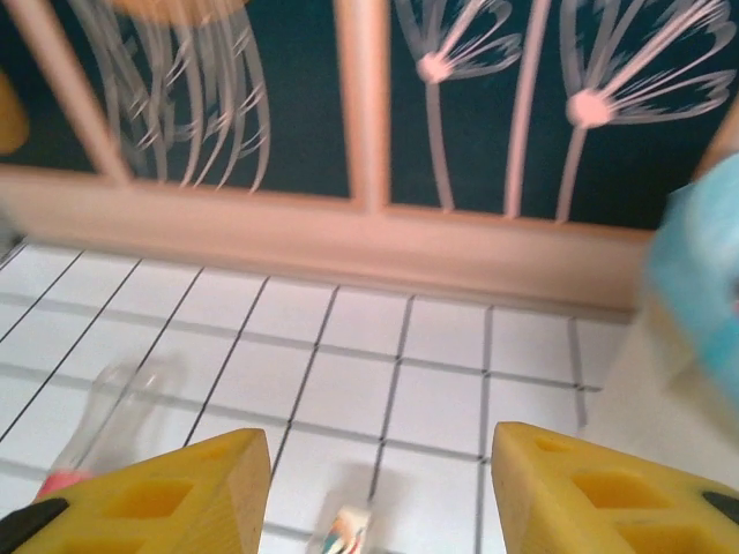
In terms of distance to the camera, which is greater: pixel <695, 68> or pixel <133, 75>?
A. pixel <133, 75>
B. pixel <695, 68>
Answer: A. pixel <133, 75>
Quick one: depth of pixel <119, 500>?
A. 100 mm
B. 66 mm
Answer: B. 66 mm
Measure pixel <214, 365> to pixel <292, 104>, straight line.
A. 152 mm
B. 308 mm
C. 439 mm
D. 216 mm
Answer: B. 308 mm
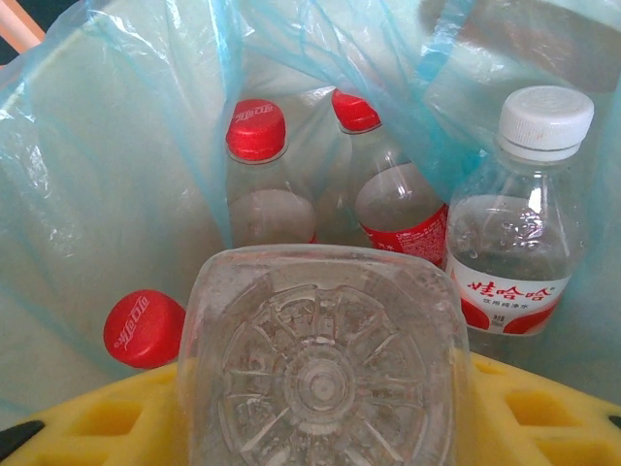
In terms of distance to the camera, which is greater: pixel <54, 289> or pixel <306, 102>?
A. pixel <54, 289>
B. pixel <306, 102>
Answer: B. pixel <306, 102>
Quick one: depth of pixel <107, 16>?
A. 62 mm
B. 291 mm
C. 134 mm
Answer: C. 134 mm
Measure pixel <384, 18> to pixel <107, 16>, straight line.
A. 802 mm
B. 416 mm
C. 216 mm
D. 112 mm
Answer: D. 112 mm
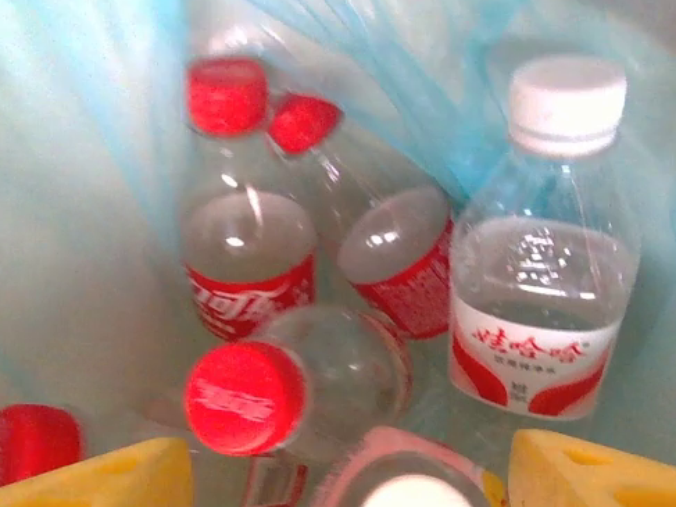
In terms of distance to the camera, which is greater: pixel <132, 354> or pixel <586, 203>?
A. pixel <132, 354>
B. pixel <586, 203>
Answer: A. pixel <132, 354>
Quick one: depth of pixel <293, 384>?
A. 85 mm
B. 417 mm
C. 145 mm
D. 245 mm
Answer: C. 145 mm
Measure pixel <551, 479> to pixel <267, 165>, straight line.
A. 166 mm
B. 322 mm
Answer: A. 166 mm
